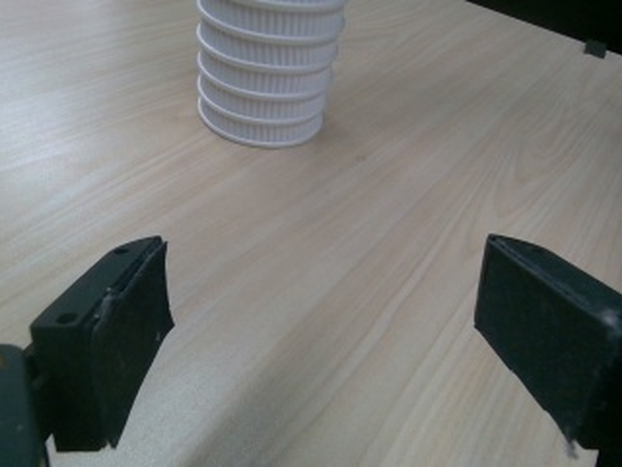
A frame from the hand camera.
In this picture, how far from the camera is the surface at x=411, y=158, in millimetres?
261 mm or so.
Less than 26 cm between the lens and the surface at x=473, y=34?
no
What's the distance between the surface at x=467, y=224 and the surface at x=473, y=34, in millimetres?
About 310 mm apart.
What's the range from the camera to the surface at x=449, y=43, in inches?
The camera is 16.3 in from the surface at x=449, y=43.
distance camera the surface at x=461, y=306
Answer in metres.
Looks like 0.187 m.
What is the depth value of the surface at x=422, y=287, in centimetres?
It's about 19.1 cm away.
